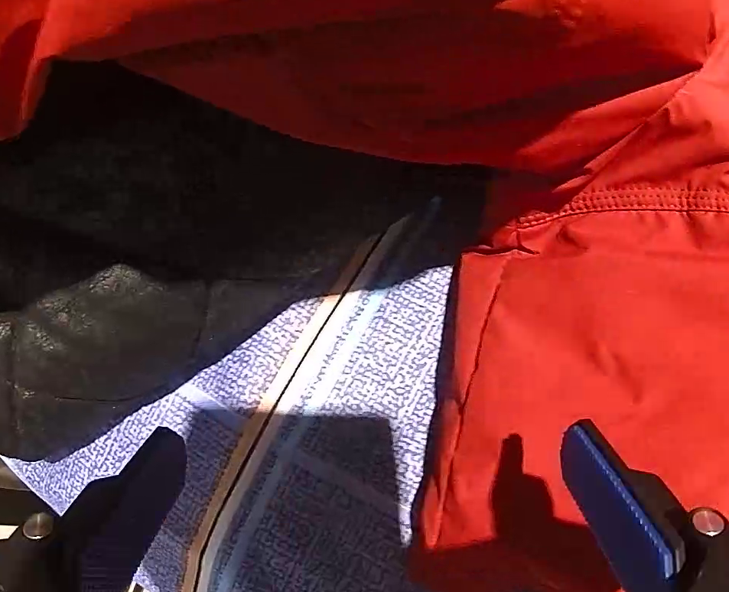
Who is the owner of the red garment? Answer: The photo does not show who owns the red garment, so this cannot be determined.
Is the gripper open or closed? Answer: It is open.
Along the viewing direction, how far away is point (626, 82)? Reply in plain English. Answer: The range from the camera to point (626, 82) is 12.1cm.
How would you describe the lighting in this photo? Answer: Strong, direct light produces bright areas and dark, sharply defined shadows.
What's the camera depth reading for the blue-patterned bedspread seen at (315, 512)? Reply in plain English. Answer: The blue-patterned bedspread seen at (315, 512) lies at roughly 18.2cm from the camera.
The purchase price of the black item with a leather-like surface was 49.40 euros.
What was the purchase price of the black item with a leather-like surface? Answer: 49.40 euros
